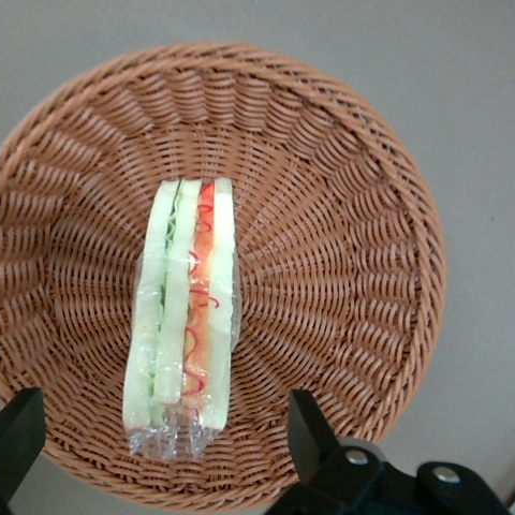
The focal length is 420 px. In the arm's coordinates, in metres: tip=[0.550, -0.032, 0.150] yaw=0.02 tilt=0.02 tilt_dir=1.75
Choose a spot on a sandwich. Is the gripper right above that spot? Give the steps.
Sandwich: at (181, 312)
Where the gripper would land: (173, 370)
Offset right in the picture ~ 0.004 m
Offset up in the picture ~ 0.022 m
Picture right, in the arm's axes = (cos(yaw), sin(yaw)) = (cos(0.02), sin(0.02)) = (1.000, 0.020)
Picture up, in the arm's axes = (-sin(yaw), cos(yaw)) = (-0.020, 1.000)
Move = offset right * picture right + offset up * picture up = 0.004 * (1.000, 0.020) + 0.022 * (-0.020, 1.000) = (0.004, 0.022) m
New position = tip + move = (0.550, -0.032) + (0.004, 0.022) = (0.554, -0.010) m
Distance to move = sqrt(0.004**2 + 0.022**2) = 0.022 m
Lined up (within 0.02 m)? 0.022 >= 0.02, so no
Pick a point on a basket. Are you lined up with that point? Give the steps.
Basket: at (341, 268)
Where the gripper would land: (173, 370)
Offset right in the picture ~ 0.112 m
Offset up in the picture ~ 0.028 m
Picture right, in the arm's axes = (cos(yaw), sin(yaw)) = (cos(0.02), sin(0.02)) = (1.000, 0.020)
Picture up, in the arm's axes = (-sin(yaw), cos(yaw)) = (-0.020, 1.000)
Move = offset right * picture right + offset up * picture up = 0.112 * (1.000, 0.020) + 0.028 * (-0.020, 1.000) = (0.111, 0.030) m
New position = tip + move = (0.550, -0.032) + (0.111, 0.030) = (0.661, -0.002) m
Distance to move = sqrt(0.111**2 + 0.030**2) = 0.115 m
Lined up (within 0.02 m)? 0.115 >= 0.02, so no
